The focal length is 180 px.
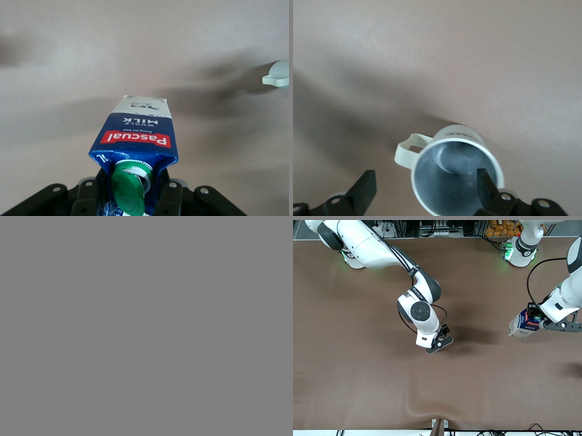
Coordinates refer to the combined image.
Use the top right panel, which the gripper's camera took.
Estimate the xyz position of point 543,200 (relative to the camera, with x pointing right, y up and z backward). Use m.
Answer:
(0.058, -0.052, -0.096)

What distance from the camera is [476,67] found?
0.244 metres

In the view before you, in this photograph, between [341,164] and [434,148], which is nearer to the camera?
[434,148]

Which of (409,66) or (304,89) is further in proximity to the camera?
(304,89)

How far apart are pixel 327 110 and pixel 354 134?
0.192ft

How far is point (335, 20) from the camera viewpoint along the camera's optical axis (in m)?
0.266

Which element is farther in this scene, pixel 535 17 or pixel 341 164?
pixel 341 164

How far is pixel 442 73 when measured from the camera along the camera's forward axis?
9.89 inches

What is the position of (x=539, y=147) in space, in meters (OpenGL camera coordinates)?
(0.139, -0.053, -0.241)

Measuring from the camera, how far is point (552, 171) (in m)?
0.241

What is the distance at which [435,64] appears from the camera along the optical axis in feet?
0.825

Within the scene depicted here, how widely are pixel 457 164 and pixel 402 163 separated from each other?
77 millimetres

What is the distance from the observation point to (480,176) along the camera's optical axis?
135 mm

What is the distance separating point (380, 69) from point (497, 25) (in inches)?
7.05

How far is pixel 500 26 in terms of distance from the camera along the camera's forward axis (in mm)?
236

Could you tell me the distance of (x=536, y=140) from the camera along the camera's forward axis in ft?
0.791

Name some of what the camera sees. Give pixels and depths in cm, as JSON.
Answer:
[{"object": "cup", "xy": [455, 173], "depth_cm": 24.3}]

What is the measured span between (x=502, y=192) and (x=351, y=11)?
305 mm
